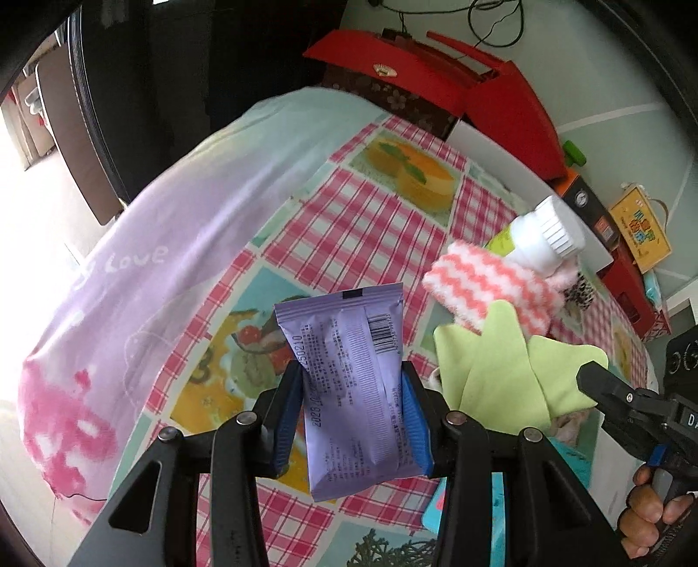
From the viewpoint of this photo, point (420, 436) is 7.7 centimetres away.
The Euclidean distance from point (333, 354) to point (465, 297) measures 11.5 centimetres.
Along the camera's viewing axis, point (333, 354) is 11.4 centimetres out.
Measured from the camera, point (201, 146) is 20.6 centimetres away.
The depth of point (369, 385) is 10.9 centimetres.
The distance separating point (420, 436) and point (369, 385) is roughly 3.7 centimetres.
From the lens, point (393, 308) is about 12.2 centimetres away.
